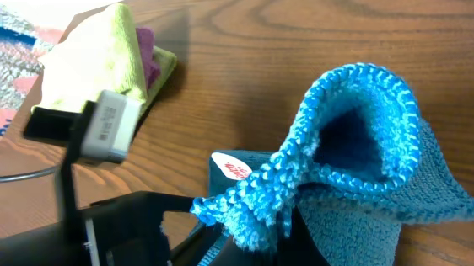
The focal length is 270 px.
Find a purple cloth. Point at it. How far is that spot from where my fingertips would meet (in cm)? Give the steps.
Where the fingertips would meet: pixel (266, 218), depth ≈ 9.5 cm
Purple cloth: pixel (145, 34), depth ≈ 35.9 cm
Forward = object depth − fingertip depth = 35.9 − 9.5 = 26.4 cm
Right of the fingertips ≈ -16.1 cm
Down from the fingertips ≈ -14.6 cm
Straight-line distance = √(forward² + right² + down²) = √(26.4² + (-16.1)² + (-14.6)²) = 34.2 cm
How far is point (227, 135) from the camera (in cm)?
28.1
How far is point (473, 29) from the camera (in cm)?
20.6
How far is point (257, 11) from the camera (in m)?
0.34
